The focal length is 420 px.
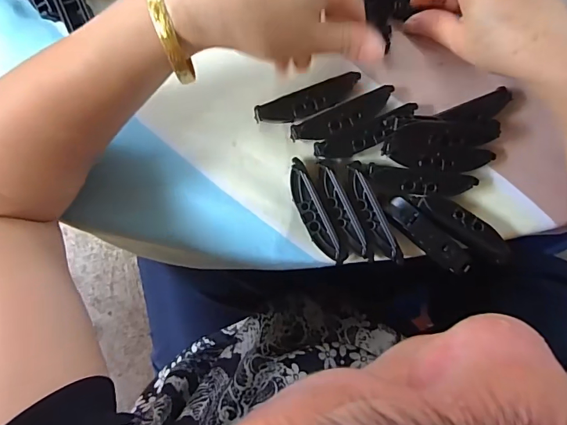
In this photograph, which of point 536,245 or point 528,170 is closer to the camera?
point 528,170

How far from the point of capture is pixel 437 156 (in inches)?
11.67

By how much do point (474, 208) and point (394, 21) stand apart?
153mm

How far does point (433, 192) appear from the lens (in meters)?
0.30

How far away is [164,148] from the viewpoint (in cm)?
31.7

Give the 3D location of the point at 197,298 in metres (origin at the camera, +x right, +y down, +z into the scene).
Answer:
(-0.081, 0.082, 0.412)

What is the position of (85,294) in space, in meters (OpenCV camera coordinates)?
(-0.523, 0.216, 1.165)

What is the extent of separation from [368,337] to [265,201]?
0.22m

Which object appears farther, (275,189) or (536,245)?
(536,245)

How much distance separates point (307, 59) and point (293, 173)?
3.18 inches

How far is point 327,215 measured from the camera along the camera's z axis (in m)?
0.30

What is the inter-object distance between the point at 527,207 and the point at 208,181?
0.793 ft

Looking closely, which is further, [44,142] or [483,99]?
[483,99]

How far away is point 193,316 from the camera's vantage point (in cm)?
42.9

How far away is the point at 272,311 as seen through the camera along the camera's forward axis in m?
0.36

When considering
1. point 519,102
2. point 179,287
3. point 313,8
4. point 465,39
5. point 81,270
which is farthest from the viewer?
point 81,270

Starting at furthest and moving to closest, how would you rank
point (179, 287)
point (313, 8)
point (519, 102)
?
1. point (179, 287)
2. point (519, 102)
3. point (313, 8)

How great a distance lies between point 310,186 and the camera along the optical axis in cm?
30.1

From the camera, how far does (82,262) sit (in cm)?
115.9

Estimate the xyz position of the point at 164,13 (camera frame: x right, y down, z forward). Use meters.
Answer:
(-0.059, -0.099, 0.214)

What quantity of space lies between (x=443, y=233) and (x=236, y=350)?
16.5 centimetres

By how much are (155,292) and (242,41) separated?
30.1 cm

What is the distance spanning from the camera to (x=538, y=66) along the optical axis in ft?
0.79
